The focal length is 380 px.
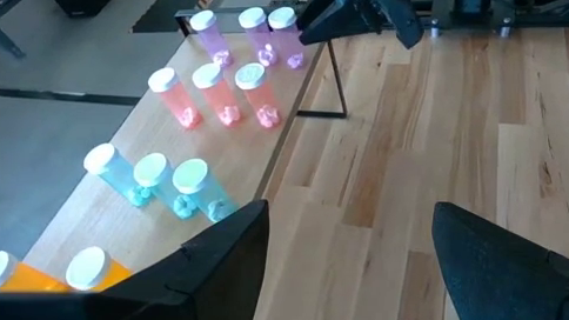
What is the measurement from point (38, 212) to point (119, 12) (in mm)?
1811

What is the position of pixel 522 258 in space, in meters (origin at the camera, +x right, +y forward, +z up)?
(0.045, 0.067, -0.019)

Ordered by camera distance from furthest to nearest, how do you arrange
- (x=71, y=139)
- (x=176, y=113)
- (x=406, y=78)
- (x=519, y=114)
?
(x=71, y=139), (x=406, y=78), (x=519, y=114), (x=176, y=113)

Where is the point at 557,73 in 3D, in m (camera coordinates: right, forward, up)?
(0.377, 0.484, 0.119)

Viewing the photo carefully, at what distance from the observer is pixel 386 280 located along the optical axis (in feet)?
1.30

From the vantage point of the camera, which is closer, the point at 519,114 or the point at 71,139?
the point at 519,114

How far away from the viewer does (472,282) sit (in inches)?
3.20

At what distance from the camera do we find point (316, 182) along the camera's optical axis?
499 mm

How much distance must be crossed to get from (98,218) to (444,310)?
0.34 m

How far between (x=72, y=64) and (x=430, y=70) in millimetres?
2799

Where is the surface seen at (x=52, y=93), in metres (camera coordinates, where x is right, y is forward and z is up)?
(-1.471, 2.569, 0.426)

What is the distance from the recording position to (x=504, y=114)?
1.544 feet

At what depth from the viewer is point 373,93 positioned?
0.56 m

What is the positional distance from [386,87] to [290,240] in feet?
0.90

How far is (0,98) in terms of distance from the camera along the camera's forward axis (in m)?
2.71

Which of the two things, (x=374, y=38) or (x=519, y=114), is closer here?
(x=519, y=114)

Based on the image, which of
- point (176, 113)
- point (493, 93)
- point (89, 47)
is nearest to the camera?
point (176, 113)

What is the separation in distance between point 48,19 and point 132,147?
359.2 centimetres

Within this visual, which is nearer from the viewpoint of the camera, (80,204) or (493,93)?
(80,204)

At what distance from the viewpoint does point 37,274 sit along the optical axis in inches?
11.78

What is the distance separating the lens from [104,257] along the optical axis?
0.26m

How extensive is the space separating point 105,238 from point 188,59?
24.2cm

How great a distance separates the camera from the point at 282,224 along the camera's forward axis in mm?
478
